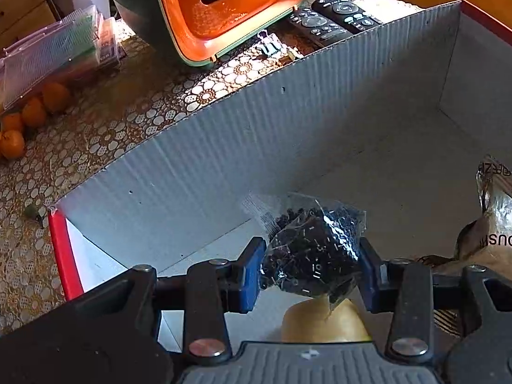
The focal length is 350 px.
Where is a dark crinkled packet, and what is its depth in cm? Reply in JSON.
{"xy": [311, 256], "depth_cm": 13.1}
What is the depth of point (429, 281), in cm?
8.5
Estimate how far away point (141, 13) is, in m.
0.27
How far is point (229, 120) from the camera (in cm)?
16.9
